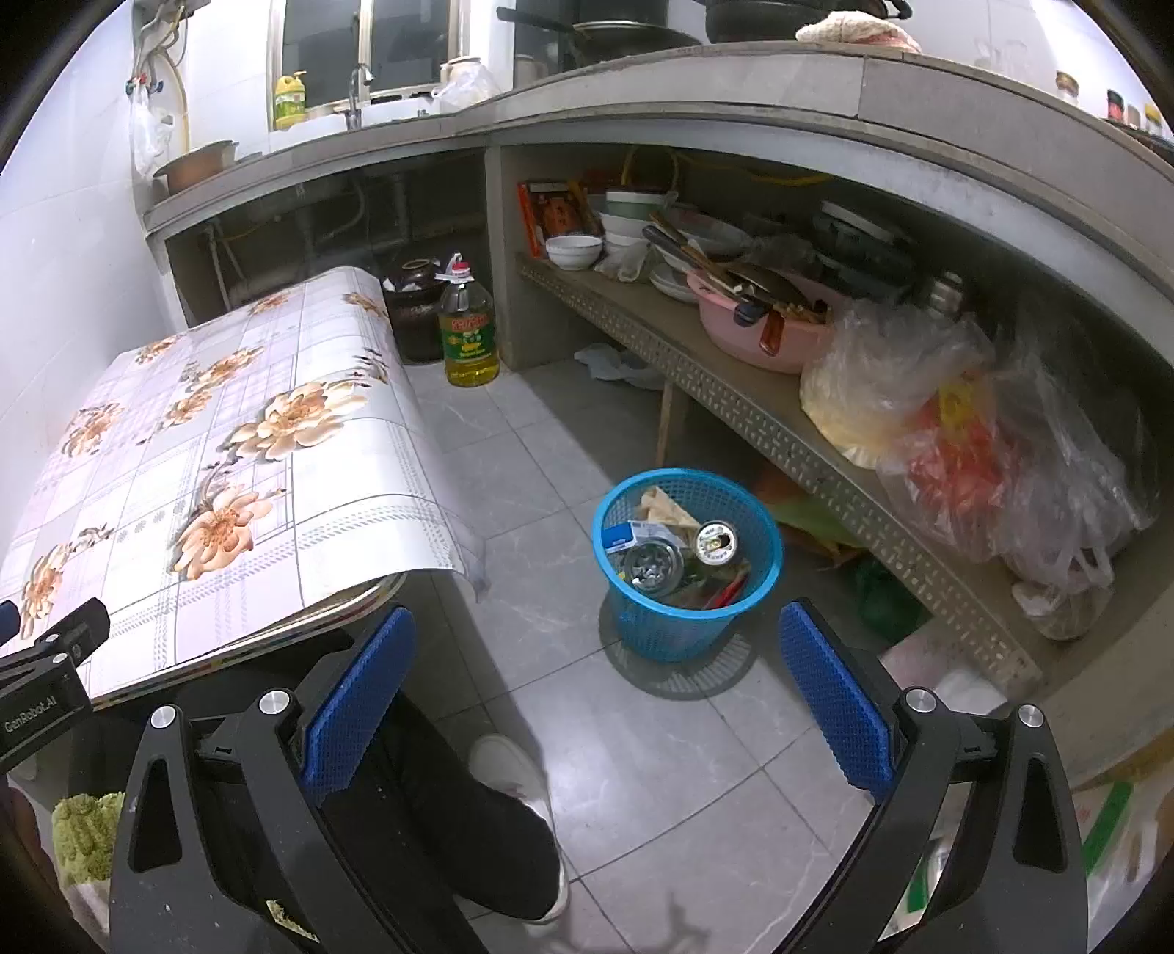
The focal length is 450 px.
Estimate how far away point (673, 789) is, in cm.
51.2
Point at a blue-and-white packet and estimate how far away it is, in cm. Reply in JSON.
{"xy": [624, 534], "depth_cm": 55.2}
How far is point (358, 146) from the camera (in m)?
0.804
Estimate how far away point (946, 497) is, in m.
0.324
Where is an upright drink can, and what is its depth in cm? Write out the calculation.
Pixel: (716, 544)
Endpoints: (716, 521), (716, 566)
Span in the image = 566 - 521 = 45 px
True span ≈ 5.9 cm
Depth = focal length · true span / span in the image = 450 · 5.9 / 45 = 59.0 cm
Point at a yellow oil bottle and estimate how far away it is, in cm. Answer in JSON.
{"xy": [467, 331], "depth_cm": 112.1}
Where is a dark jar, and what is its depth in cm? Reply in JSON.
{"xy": [415, 309], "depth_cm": 117.5}
